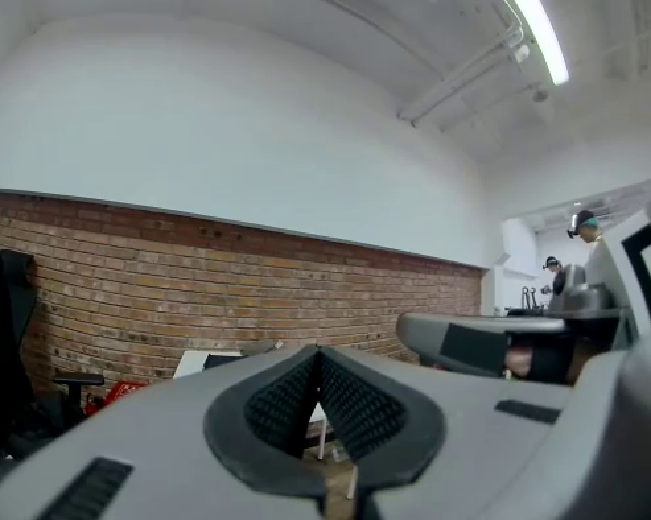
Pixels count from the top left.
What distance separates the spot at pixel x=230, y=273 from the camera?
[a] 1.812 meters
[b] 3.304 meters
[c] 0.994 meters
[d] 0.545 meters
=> c
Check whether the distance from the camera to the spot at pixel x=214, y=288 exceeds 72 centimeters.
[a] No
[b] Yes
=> b
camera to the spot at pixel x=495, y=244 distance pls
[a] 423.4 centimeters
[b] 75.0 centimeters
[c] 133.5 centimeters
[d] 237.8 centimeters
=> d
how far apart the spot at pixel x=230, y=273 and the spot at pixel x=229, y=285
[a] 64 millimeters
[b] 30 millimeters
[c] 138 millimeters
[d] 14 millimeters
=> a
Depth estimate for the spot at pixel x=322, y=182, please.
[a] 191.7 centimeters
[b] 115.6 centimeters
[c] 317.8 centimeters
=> b
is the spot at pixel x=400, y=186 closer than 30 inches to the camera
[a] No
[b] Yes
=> a
